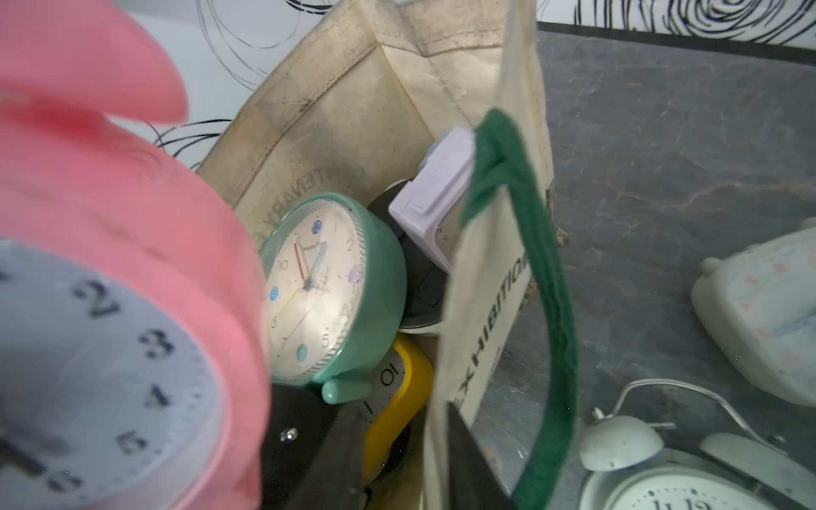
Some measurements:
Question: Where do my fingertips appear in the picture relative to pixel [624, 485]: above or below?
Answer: The fingertips appear above pixel [624, 485] in the picture.

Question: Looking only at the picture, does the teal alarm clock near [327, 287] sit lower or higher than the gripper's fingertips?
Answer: The teal alarm clock near [327, 287] is higher in the picture.

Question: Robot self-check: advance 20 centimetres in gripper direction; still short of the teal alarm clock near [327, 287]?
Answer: No.

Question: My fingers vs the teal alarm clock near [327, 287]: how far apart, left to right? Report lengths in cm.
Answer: Approximately 4.7 centimetres to the left.

